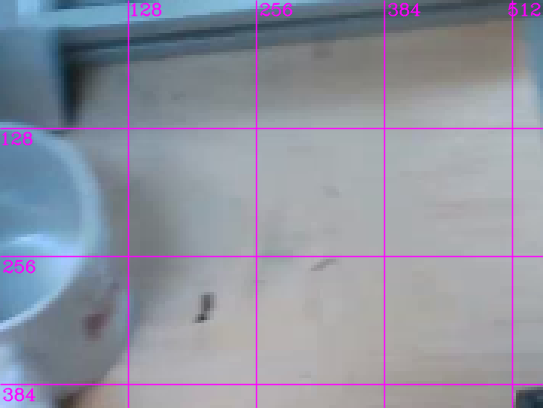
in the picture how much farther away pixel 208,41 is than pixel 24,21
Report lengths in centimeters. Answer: 7.6 cm
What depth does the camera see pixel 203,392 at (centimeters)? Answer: 40.4 cm
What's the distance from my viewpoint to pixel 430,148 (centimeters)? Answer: 45.6 cm
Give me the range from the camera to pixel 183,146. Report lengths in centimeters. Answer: 45.7 cm
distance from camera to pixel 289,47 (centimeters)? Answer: 48.2 cm
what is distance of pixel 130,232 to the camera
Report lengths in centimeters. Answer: 43.8 cm
